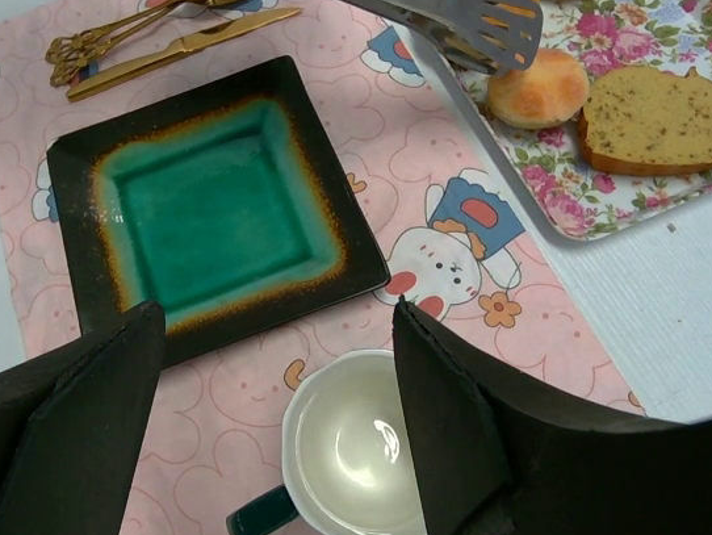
In 3D, how far are the fingertips from the mug at (347, 465)? Give it in inches. Digits only.
7.7
In 3D, how far are the fingertips from the floral tray at (648, 15)? Give it in inches. Digits only.
17.5
